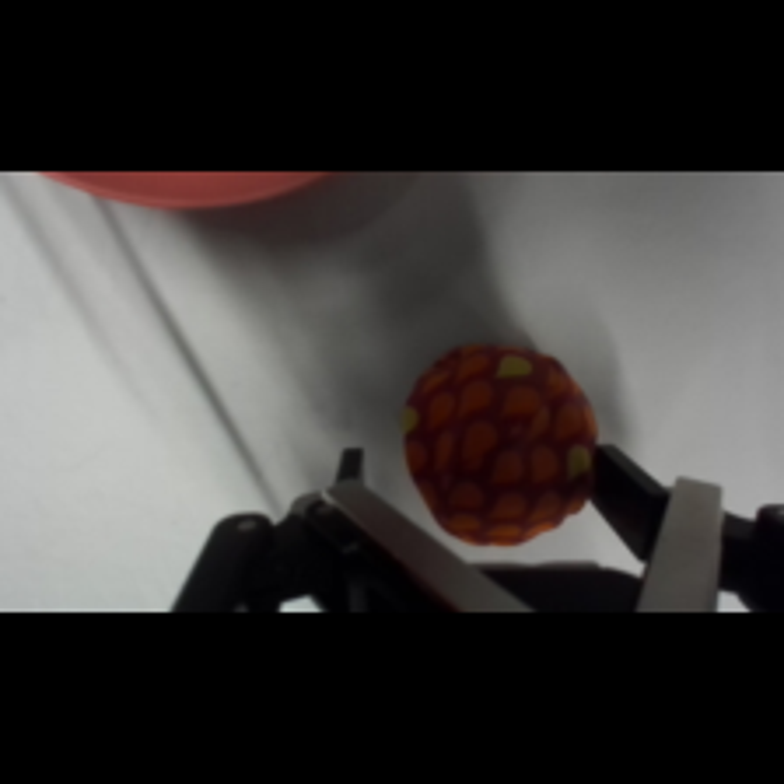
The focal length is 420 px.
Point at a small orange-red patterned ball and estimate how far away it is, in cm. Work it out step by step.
Location: (498, 442)
Edge pixels: (500, 348), (500, 544)
Size in pixels = 544 - 348 = 196 px
Physical size: about 6.6 cm
Distance from the camera = focal length * physical size / size in pixels = 420 * 6.6 / 196 = 14.1 cm
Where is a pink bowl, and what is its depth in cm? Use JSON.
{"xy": [152, 190], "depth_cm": 11.1}
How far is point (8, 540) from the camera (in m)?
0.21
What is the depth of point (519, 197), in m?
0.16
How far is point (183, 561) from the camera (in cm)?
21.0
